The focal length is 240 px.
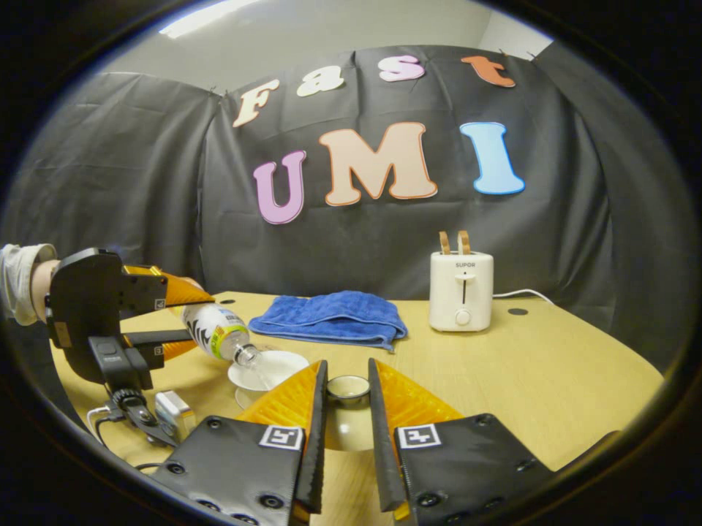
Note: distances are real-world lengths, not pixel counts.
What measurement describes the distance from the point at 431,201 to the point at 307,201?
446 millimetres

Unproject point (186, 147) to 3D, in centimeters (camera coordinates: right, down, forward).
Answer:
(-91.2, -74.0, 90.7)

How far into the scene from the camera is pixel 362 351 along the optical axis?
1.240 feet

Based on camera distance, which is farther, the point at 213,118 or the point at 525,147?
the point at 213,118

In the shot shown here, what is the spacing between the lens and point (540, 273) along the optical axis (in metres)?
0.531

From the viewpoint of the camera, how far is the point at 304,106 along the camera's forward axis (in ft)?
2.673

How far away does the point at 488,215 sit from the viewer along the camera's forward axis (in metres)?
0.597

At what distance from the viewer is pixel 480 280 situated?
37.6cm

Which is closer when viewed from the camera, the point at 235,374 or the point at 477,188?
the point at 235,374

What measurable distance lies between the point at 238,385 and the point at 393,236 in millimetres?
652

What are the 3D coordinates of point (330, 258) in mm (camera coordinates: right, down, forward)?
(-72, -16, 836)

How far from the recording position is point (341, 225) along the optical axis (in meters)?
0.806

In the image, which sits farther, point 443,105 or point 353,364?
point 443,105

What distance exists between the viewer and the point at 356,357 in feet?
1.165

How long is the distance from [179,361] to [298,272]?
2.016 feet

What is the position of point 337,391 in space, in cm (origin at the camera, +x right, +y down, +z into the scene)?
(-0.7, 8.1, 11.2)

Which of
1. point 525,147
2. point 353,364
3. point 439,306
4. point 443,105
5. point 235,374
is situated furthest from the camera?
point 443,105

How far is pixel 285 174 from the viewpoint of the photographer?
86.2 centimetres

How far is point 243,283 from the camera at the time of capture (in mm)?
965

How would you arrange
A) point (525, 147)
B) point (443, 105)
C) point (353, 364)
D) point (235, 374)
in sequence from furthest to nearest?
point (443, 105) → point (525, 147) → point (353, 364) → point (235, 374)

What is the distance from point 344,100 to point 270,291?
3.150 ft

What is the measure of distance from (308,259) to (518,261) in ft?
2.343

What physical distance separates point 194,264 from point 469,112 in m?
1.398
